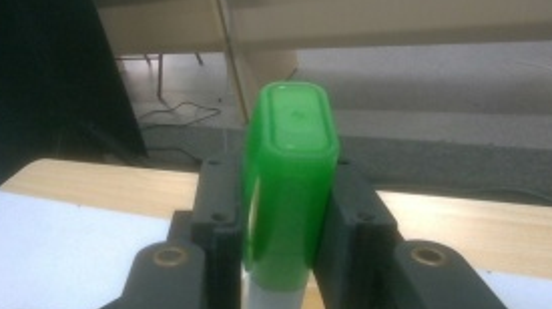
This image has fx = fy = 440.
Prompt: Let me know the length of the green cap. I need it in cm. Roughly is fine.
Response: approx. 5 centimeters

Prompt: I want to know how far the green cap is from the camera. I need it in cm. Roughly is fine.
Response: approx. 8 centimeters

